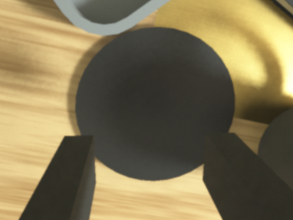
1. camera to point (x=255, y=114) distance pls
18.7 cm
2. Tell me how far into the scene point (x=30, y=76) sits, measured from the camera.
16.6 cm
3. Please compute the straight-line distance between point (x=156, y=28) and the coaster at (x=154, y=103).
4.7 cm
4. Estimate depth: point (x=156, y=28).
16.1 cm
